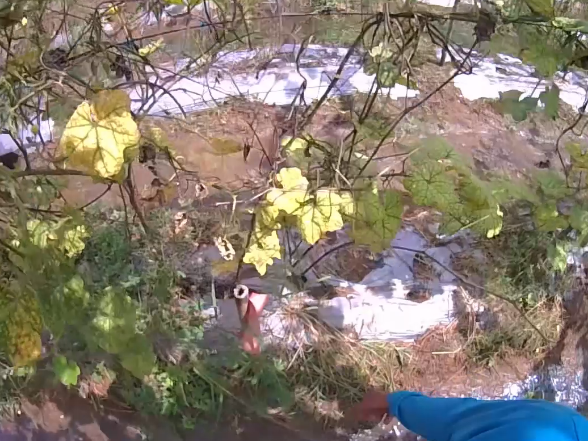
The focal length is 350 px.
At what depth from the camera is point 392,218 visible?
613 millimetres

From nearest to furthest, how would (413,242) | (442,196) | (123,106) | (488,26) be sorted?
(123,106) < (488,26) < (442,196) < (413,242)

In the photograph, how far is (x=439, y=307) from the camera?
1.235 m

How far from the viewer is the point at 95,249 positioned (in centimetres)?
127.8

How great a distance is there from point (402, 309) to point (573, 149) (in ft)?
2.786

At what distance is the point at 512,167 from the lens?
71.19 inches

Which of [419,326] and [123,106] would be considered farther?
[419,326]

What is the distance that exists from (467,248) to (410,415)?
1.021 metres

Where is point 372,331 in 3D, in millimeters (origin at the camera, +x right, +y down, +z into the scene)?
(285, 407, 1210)

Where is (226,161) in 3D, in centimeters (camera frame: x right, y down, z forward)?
(-38.8, -33.9, 197.1)

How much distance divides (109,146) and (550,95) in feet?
9.174

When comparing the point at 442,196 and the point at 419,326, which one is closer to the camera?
the point at 442,196

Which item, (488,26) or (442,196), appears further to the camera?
(442,196)

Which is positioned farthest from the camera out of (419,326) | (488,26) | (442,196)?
(419,326)

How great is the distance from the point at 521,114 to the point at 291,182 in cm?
38.1

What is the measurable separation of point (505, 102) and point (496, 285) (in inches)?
43.09

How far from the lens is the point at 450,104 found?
191.9cm

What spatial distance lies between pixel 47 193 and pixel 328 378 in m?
1.036

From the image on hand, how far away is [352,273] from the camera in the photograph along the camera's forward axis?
131.6 cm

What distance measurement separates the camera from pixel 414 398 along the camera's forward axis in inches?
19.67

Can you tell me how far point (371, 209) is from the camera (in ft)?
1.930

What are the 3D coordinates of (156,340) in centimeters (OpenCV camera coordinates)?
(-47.5, 40.6, 107.8)

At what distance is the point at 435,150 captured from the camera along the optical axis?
0.603 metres
